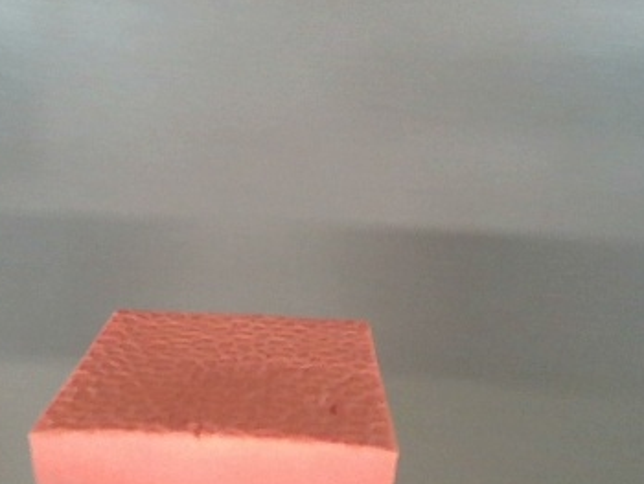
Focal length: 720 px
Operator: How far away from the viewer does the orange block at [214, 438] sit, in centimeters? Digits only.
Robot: 11.0
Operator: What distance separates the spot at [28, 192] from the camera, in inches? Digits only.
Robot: 11.9
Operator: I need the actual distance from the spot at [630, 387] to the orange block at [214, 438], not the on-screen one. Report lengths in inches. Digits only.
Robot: 10.3
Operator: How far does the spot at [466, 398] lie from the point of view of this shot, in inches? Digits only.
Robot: 12.7
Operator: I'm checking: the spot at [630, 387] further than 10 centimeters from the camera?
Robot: yes
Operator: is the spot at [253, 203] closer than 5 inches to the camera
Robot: no
